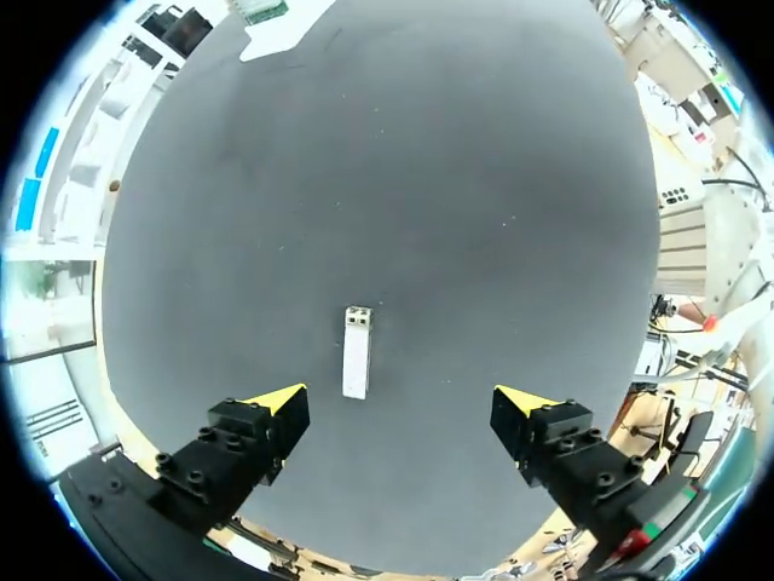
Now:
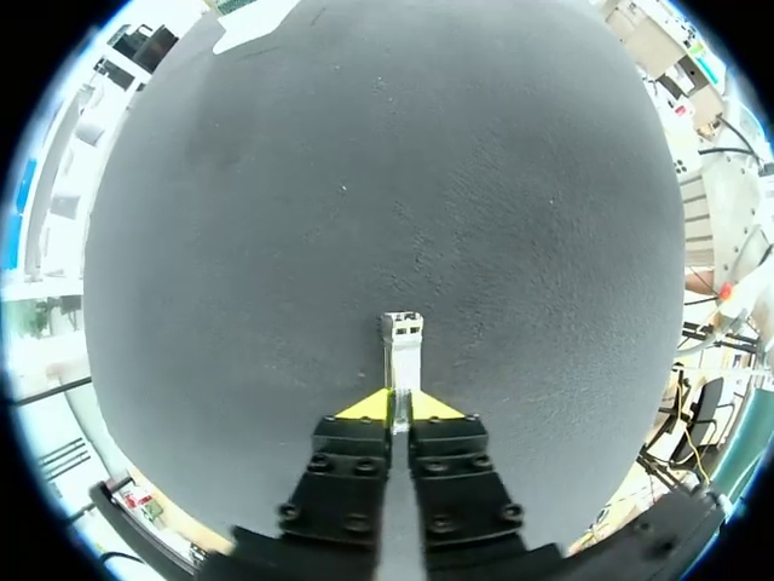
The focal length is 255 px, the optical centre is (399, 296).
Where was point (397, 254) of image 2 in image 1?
[376, 259]
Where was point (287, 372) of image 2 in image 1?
[279, 347]
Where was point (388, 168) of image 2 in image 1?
[377, 186]
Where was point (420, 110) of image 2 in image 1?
[411, 134]
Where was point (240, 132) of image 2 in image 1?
[257, 139]
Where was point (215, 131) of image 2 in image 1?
[236, 134]
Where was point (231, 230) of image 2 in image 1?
[245, 225]
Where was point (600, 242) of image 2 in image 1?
[566, 263]
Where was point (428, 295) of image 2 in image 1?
[398, 296]
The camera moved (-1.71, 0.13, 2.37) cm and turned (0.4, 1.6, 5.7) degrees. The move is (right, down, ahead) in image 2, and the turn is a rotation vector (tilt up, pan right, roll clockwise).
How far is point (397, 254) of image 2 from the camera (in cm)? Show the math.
Same point in image 1: (376, 259)
Lens distortion: small
With the camera's turn undone = (376, 259) rotated by (-0.4, -1.6, -5.7) degrees = (365, 264)
Parallax in x = 365 − 397 = -32 px
Pixels from centre = 365 − 399 = -34 px
Depth = (focal length × move right − pixels from centre × move ahead) ÷ parallax = (255 × (-1.71) − (-34) × 2.37) ÷ (-32) = (-436.05 − (-80.58)) ÷ (-32) = -355.47 ÷ (-32) = 11.1 cm
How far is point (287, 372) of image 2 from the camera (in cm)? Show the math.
Same point in image 1: (279, 347)
Lens distortion: too large to triangulate
Estimated depth ≈ 11.5 cm
